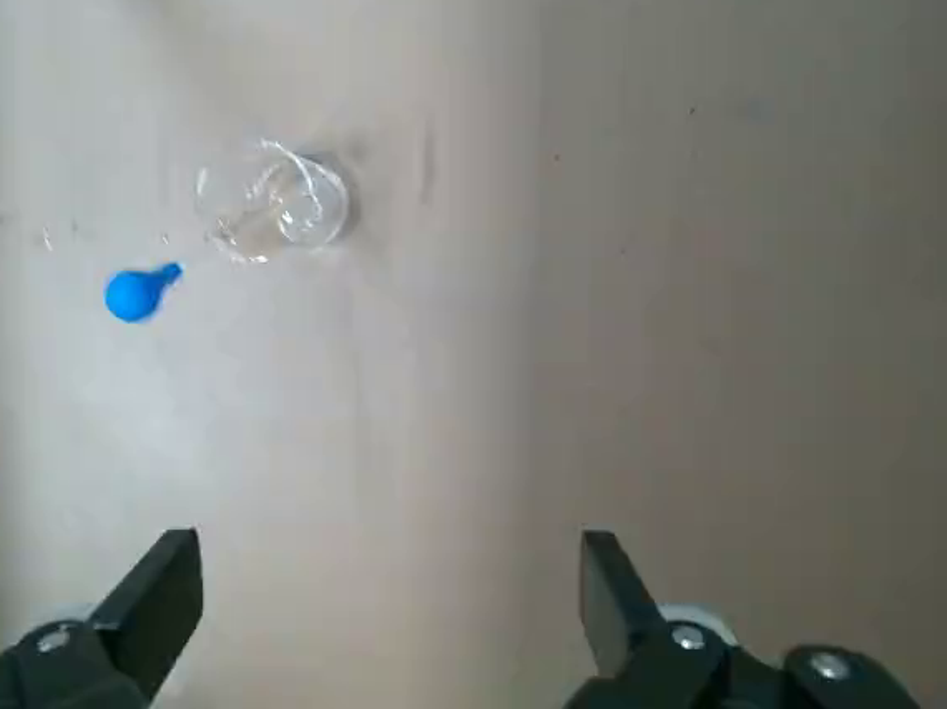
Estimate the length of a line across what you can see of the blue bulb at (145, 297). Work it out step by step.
Real span ≈ 2.9 cm
Opposite edges: (141, 271), (148, 316)
Apparent span = sqrt((148 - 141)^2 + (316 - 271)^2) = 46 px
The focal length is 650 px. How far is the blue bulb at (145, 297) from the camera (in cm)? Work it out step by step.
Distance from the camera = focal length * real span / apparent span = 650 * 2.9 / 46 = 41.0 cm
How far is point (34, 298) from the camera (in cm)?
63.7
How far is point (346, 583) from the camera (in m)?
0.635
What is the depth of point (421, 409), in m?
0.606
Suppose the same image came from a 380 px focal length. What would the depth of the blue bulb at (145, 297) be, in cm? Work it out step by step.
Distance from the camera = focal length * real span / apparent span = 380 * 2.9 / 46 = 24.0 cm
